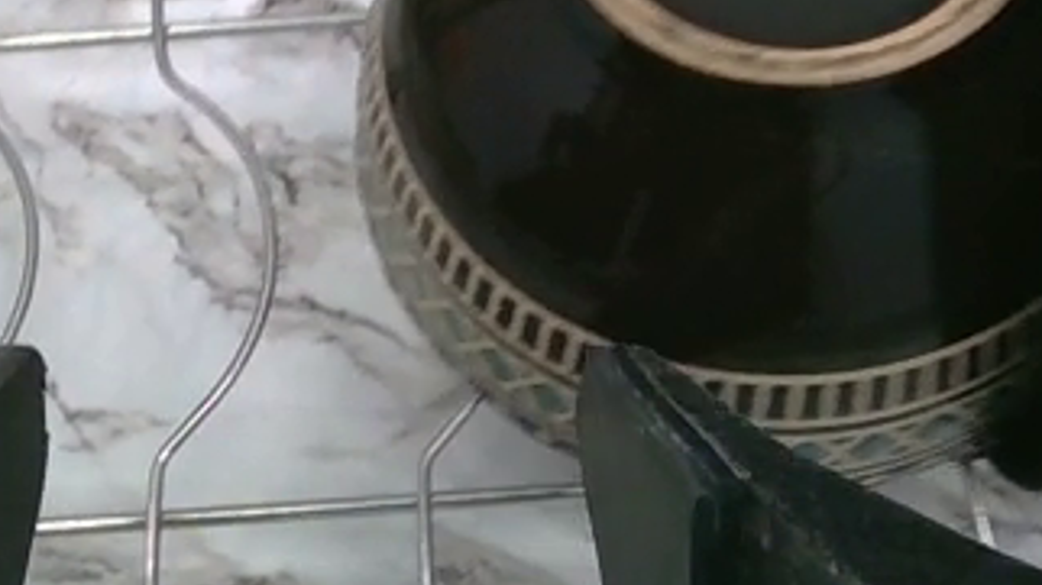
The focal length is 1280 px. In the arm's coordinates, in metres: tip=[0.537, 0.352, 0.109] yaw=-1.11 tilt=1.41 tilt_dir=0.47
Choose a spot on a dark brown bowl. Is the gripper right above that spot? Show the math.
Dark brown bowl: pixel (758, 75)
Where the gripper would land: (362, 559)
Gap right in the image ≈ 0.050 m
Gap up in the image ≈ 0.020 m
Image right, in the arm's axes = (cos(yaw), sin(yaw)) = (cos(-1.11), sin(-1.11)) = (0.445, -0.896)
Image up, in the arm's axes = (-sin(yaw), cos(yaw)) = (0.896, 0.445)
Move = gap right · image right + gap up · image up = 0.050 · (0.445, -0.896) + 0.020 · (0.896, 0.445) = (0.040, -0.036) m
Target = tip + move = (0.537, 0.352) + (0.040, -0.036) = (0.577, 0.316) m
Length of the move = √(0.040² + (-0.036)²) = 0.054 m
Lined up (within 0.02 m)? 0.054 ≥ 0.02, so no
